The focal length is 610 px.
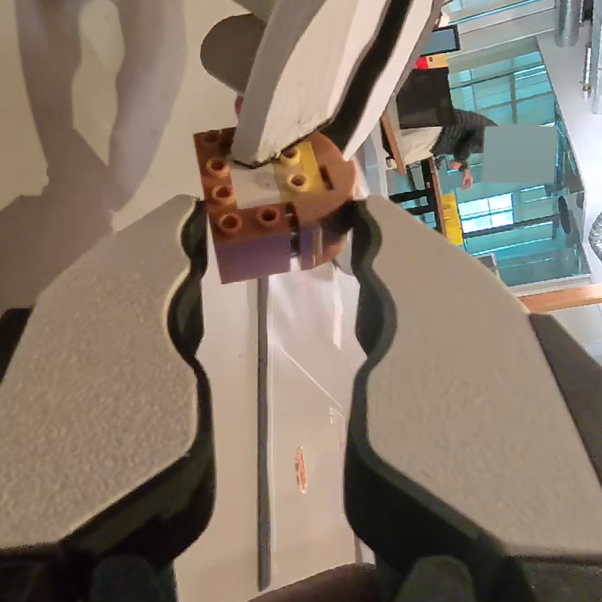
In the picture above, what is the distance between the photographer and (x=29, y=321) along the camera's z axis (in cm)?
9.0

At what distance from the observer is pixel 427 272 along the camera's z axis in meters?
0.10

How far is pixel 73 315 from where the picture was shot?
9.1 cm

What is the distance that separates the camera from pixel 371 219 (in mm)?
116

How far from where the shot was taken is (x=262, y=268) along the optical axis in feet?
0.45

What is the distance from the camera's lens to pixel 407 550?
7.5 cm

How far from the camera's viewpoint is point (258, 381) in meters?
0.26

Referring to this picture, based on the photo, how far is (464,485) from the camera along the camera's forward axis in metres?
0.07

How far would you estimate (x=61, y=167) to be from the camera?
14.8 centimetres
